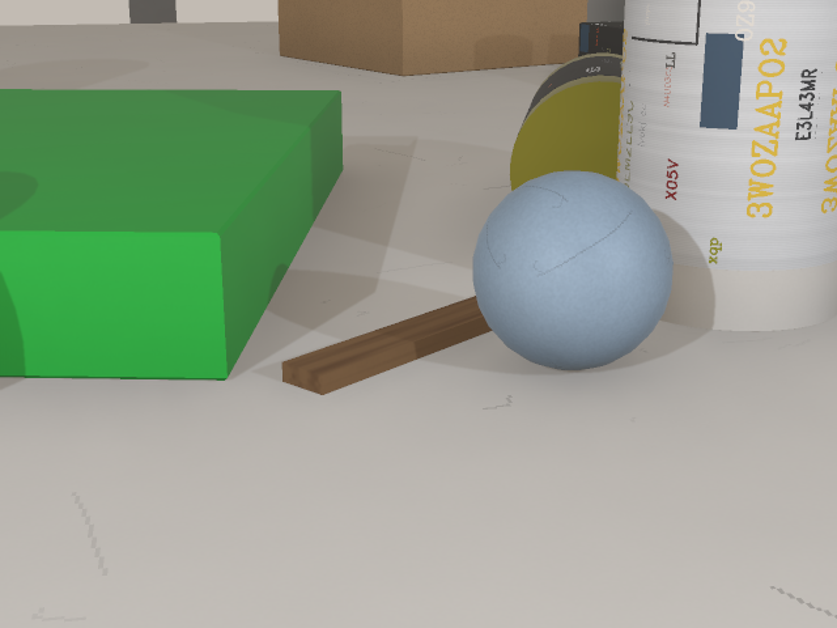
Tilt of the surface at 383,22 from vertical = 0 degrees
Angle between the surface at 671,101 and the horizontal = 90 degrees
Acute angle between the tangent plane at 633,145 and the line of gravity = 0 degrees
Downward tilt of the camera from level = 17 degrees
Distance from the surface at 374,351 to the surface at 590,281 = 5 cm
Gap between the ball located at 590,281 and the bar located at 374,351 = 1 cm
